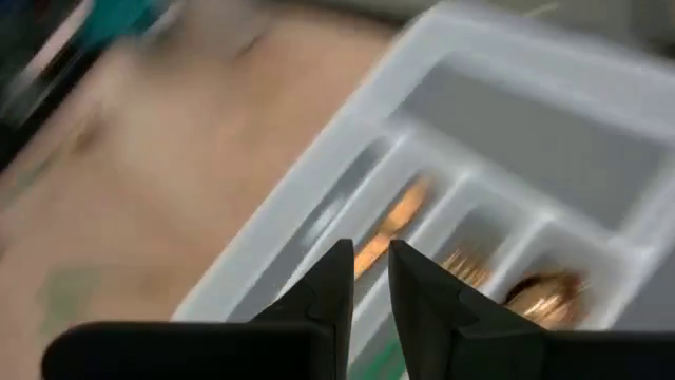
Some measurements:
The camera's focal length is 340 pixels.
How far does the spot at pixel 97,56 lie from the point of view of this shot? 587 millimetres.
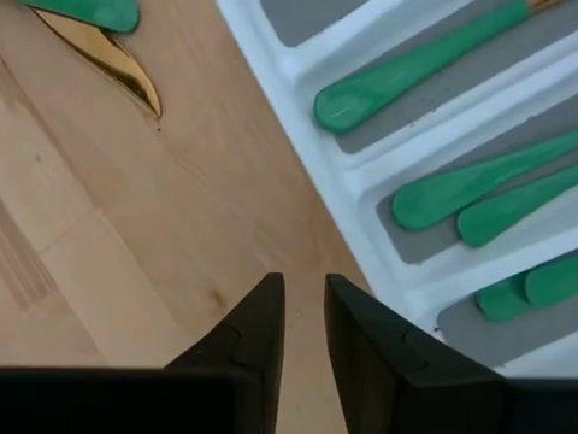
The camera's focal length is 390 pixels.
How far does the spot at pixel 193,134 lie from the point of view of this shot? 197 millimetres.
